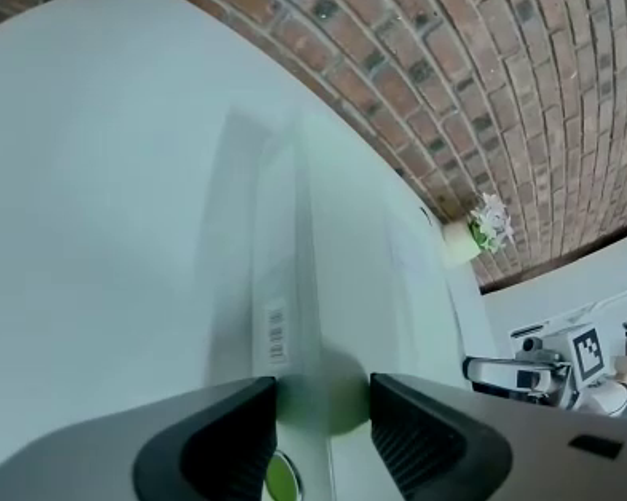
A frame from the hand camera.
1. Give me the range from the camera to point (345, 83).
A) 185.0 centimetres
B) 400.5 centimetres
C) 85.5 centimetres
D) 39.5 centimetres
D)
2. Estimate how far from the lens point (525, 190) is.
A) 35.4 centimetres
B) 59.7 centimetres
B)
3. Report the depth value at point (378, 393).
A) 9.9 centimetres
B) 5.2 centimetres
A)
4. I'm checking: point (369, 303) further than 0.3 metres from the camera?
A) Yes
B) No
B)
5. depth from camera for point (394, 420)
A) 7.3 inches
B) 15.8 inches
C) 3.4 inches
C)
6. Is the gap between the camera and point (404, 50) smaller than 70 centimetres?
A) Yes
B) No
A)
